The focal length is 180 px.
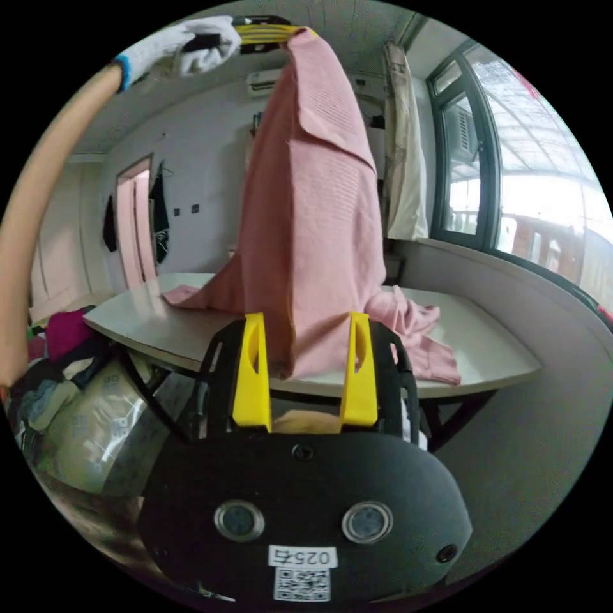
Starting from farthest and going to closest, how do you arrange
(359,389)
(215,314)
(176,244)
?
1. (176,244)
2. (215,314)
3. (359,389)

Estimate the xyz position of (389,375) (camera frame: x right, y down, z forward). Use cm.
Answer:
(3.8, 2.8, 7.3)

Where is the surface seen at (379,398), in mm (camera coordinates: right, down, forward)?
(30, 35, 64)

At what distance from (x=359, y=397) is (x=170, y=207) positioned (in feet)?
8.481

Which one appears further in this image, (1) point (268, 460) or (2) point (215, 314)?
(2) point (215, 314)

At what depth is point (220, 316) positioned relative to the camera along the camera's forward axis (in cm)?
38.8

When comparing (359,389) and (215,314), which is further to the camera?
(215,314)

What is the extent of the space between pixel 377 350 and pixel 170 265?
2585mm

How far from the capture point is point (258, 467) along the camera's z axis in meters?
0.039

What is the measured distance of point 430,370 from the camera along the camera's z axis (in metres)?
0.256

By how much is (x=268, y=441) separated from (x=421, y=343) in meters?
0.366

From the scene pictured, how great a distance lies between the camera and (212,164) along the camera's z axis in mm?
1391

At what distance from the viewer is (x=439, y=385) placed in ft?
0.762

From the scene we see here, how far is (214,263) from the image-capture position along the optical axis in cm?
187.2

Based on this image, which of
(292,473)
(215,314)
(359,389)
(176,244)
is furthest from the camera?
(176,244)

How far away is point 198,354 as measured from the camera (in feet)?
0.906

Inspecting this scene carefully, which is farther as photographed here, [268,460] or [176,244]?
[176,244]

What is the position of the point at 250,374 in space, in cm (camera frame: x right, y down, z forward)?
(-2.5, 2.7, 7.4)

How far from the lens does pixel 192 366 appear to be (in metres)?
0.268

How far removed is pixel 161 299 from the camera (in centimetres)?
45.7

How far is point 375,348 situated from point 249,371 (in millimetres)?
62

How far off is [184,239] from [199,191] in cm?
58.4

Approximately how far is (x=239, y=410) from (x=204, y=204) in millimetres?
2262
